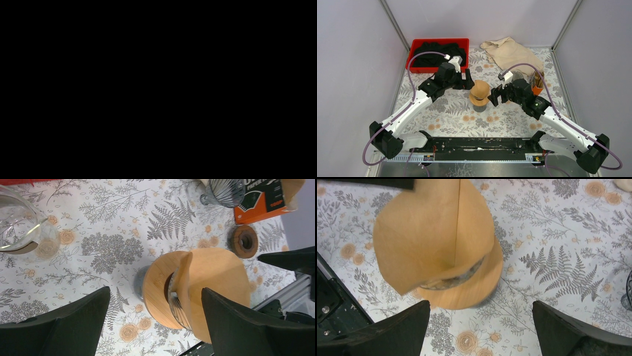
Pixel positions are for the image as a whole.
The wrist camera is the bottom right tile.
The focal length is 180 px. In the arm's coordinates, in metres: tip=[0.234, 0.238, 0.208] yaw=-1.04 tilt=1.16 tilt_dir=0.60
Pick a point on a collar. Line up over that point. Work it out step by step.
Collar: at (478, 290)
Spot straight below the gripper: (498, 321)
Error right in the image: about -0.013 m
Error up in the image: about 0.026 m
Image right, in the arm's axes = (cos(yaw), sin(yaw)) = (cos(-1.04), sin(-1.04)) = (0.506, -0.862)
Image up, in the arm's axes = (-sin(yaw), cos(yaw)) = (0.862, 0.506)
Move = error right * image right + error up * image up = -0.013 * (0.506, -0.862) + 0.026 * (0.862, 0.506) = (0.016, 0.024) m
New position = tip + move = (0.234, 0.238) + (0.016, 0.024) = (0.250, 0.262) m
Distance to move = sqrt(0.016^2 + 0.024^2) = 0.029 m
Lined up already (within 0.02 m)? 0.029 >= 0.02, so no
